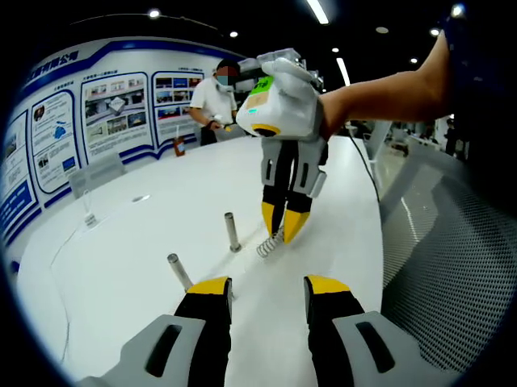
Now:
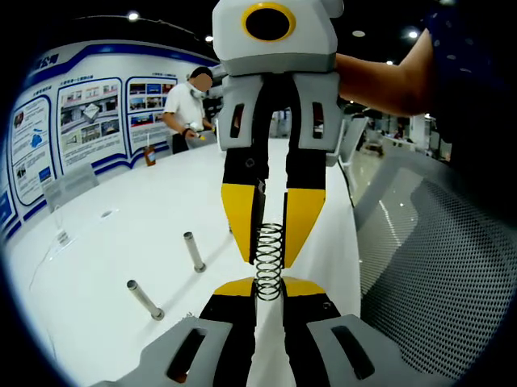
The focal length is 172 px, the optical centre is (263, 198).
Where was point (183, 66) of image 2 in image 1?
[209, 61]
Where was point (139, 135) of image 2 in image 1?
[167, 127]
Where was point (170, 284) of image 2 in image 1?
[206, 261]
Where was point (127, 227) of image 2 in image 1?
[161, 211]
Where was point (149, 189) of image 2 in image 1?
[182, 177]
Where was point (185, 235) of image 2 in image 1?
[226, 214]
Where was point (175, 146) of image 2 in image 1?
[203, 138]
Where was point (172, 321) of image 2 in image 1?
hidden
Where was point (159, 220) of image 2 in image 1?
[194, 205]
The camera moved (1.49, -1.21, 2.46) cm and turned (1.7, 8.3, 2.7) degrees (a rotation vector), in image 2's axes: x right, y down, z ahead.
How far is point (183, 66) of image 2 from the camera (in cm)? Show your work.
Same point in image 1: (209, 61)
Lens distortion: too large to triangulate
Depth ~ 203.0 cm
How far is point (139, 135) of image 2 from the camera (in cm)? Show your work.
Same point in image 1: (167, 127)
Lens distortion: too large to triangulate
Depth ~ 176.3 cm
